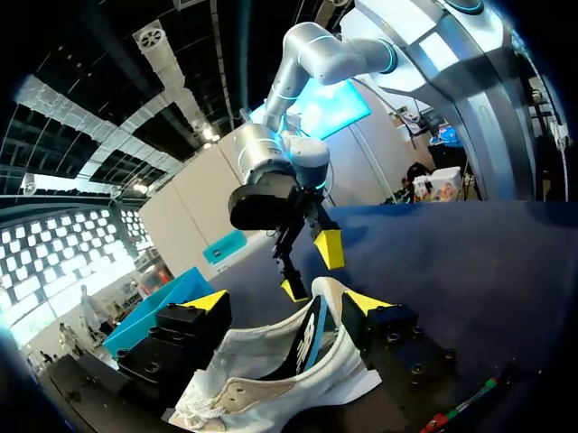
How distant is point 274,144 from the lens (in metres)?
0.353

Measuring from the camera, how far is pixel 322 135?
163.4cm

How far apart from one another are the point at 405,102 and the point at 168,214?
3780 millimetres

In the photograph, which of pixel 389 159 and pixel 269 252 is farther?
pixel 389 159

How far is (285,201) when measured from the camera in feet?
0.837

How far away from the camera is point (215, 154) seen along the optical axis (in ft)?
6.936

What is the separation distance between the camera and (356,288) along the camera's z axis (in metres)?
0.295

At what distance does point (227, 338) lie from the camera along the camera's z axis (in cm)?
15.2

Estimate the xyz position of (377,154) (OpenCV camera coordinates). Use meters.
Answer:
(1.289, -0.947, 2.390)

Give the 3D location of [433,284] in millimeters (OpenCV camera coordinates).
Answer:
(195, 85, 189)

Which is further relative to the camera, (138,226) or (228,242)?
(138,226)

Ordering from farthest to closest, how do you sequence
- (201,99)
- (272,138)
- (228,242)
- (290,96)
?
(201,99), (228,242), (290,96), (272,138)

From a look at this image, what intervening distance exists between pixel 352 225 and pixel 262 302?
34.6 centimetres

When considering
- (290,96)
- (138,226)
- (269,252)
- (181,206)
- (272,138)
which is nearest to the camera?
(272,138)

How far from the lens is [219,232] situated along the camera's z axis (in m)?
2.270

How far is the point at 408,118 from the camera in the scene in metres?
2.163

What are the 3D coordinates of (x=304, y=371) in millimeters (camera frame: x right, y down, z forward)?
(12, 104, 102)

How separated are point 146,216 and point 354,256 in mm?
2796

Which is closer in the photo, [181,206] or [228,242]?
[228,242]

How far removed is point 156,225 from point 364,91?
11.884ft

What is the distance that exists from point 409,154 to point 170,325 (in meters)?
3.240

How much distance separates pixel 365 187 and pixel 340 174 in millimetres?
406

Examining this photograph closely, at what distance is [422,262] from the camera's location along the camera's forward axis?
24.2 cm
